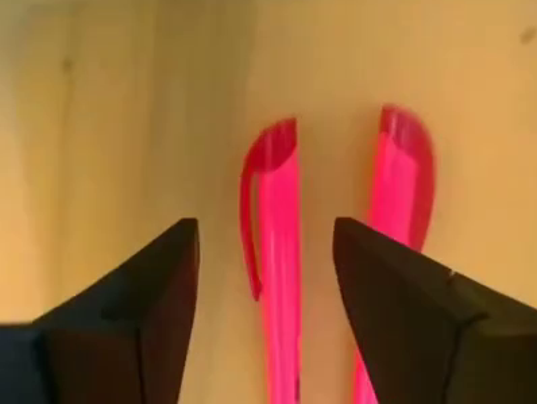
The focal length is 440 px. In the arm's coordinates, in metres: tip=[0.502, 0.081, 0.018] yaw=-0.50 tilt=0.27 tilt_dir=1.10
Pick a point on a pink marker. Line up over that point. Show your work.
Pink marker: pixel (273, 156)
Where the gripper would land: (265, 225)
Offset right in the picture ≈ 0.002 m
Offset up in the picture ≈ 0.020 m
Picture right, in the arm's axes = (cos(yaw), sin(yaw)) = (cos(-0.50), sin(-0.50)) = (0.878, -0.479)
Picture up, in the arm's axes = (-sin(yaw), cos(yaw)) = (0.479, 0.878)
Move = offset right × picture right + offset up × picture up = 0.002 × (0.878, -0.479) + 0.020 × (0.479, 0.878) = (0.011, 0.017) m
New position = tip + move = (0.502, 0.081) + (0.011, 0.017) = (0.513, 0.098) m
Length of the move = √(0.011² + 0.017²) = 0.02025 m
Lined up to begin with (within 0.02 m)? 0.02025 ≥ 0.02, so no
